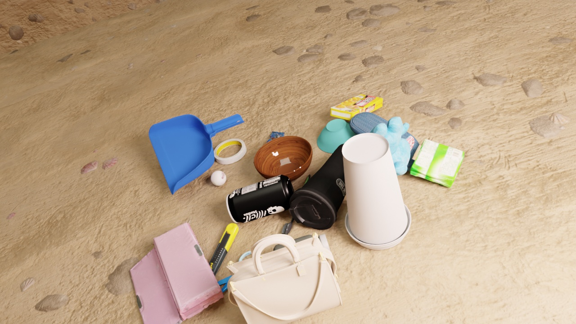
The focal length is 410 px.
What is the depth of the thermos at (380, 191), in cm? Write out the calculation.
Edge pixels: (374, 133), (378, 249)
True size across the view ≈ 22.2 cm
Size in pixels = √((378 - 374)² + (249 - 133)²) = 116 px
Depth = focal length × true size / size in pixels = 410 × 22.2 / 116 = 78.5 cm
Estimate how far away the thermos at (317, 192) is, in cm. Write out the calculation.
Edge pixels: (343, 160), (290, 214)
True size across the view ≈ 16.9 cm
Size in pixels = √((343 - 290)² + (214 - 160)²) = 76 px
Depth = focal length × true size / size in pixels = 410 × 16.9 / 76 = 91.2 cm
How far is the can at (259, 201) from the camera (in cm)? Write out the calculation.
Edge pixels: (227, 211), (293, 189)
True size across the view ≈ 15.9 cm
Size in pixels = √((293 - 227)² + (211 - 189)²) = 70 px
Depth = focal length × true size / size in pixels = 410 × 15.9 / 70 = 93.1 cm
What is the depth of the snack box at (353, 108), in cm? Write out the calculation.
Edge pixels: (330, 116), (381, 97)
True size across the view ≈ 14.8 cm
Size in pixels = √((381 - 330)² + (116 - 97)²) = 54 px
Depth = focal length × true size / size in pixels = 410 × 14.8 / 54 = 112.4 cm
